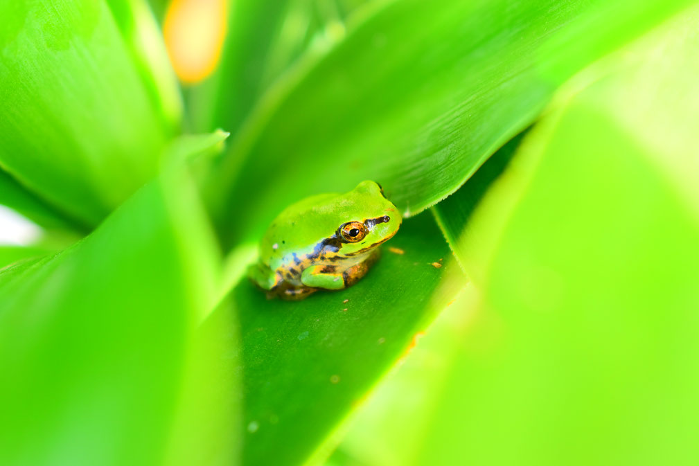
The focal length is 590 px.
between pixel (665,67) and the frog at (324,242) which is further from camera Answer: The frog at (324,242)
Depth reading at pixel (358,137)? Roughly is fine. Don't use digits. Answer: Ten centimetres
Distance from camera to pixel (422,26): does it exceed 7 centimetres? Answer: Yes
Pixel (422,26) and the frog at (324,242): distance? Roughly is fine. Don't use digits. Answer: Four centimetres
